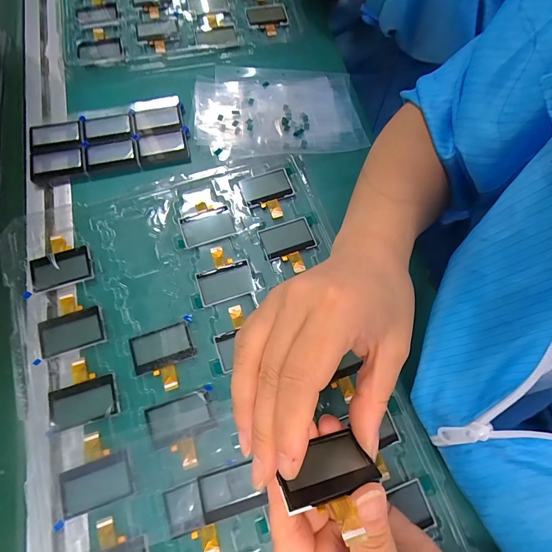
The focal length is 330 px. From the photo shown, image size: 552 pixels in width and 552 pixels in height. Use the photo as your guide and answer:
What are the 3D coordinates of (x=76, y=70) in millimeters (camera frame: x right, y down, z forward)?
(-207, -214, 359)

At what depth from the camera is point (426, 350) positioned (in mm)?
234

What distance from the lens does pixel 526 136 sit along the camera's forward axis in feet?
0.660

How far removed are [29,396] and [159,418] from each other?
9.5 centimetres

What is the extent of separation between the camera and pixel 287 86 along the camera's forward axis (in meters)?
0.356

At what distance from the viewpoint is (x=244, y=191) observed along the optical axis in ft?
1.022

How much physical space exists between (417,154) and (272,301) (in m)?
0.167

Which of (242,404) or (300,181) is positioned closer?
(242,404)

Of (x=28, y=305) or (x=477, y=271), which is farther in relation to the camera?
(x=28, y=305)

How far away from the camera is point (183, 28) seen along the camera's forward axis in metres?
0.378

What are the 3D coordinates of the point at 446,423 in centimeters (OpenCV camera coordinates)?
(10.9, 9.4, 20.7)

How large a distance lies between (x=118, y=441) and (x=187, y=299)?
113 millimetres

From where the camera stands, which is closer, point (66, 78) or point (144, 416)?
point (144, 416)

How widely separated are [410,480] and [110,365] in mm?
238

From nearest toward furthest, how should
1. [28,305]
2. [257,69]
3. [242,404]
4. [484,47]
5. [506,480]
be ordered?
1. [242,404]
2. [506,480]
3. [484,47]
4. [28,305]
5. [257,69]

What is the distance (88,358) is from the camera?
26.4 cm

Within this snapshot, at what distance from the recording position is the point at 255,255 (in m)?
0.292

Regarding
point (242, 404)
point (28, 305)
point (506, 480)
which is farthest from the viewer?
point (28, 305)

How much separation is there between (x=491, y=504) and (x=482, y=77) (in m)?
0.269

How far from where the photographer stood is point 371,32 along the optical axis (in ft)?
1.313

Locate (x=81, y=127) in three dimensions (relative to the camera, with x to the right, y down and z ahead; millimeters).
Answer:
(-188, -144, 333)

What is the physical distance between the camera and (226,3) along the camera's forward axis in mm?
389

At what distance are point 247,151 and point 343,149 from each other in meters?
0.096
